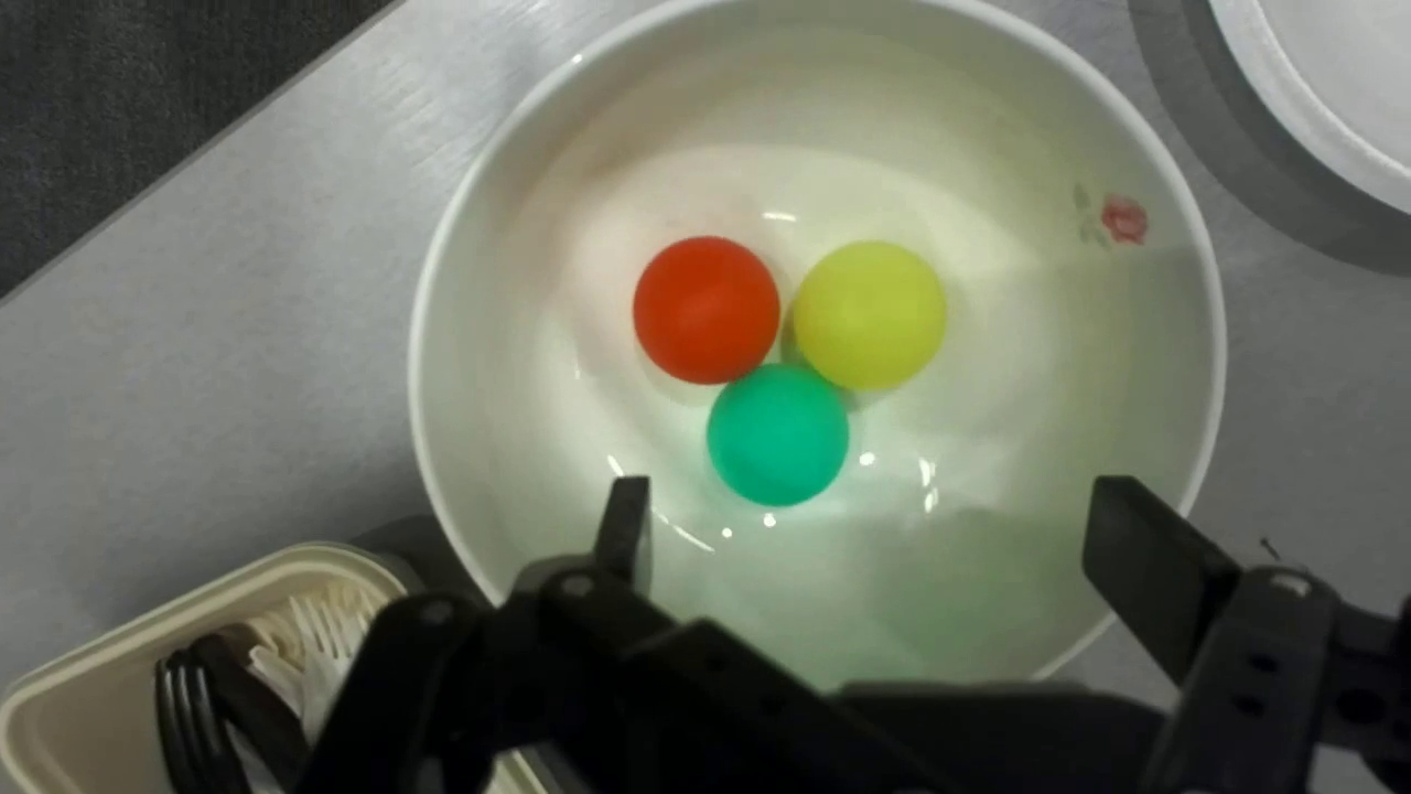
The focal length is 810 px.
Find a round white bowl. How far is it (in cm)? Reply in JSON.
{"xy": [1113, 385], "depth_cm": 19.8}
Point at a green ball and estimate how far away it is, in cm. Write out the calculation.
Location: (777, 435)
Endpoints: (777, 363), (777, 506)
Size in the image = 506 - 363 = 143 px
True size ≈ 4.0 cm
Depth = focal length · true size / size in the image = 810 · 4.0 / 143 = 22.7 cm
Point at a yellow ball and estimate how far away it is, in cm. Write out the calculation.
Location: (870, 315)
Endpoints: (790, 316), (946, 316)
Size in the image = 946 - 790 = 156 px
True size ≈ 4.1 cm
Depth = focal length · true size / size in the image = 810 · 4.1 / 156 = 21.3 cm
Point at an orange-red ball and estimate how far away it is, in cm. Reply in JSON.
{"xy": [707, 309], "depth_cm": 20.9}
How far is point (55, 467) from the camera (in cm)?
28.3
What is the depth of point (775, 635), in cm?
23.3
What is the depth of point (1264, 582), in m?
0.115
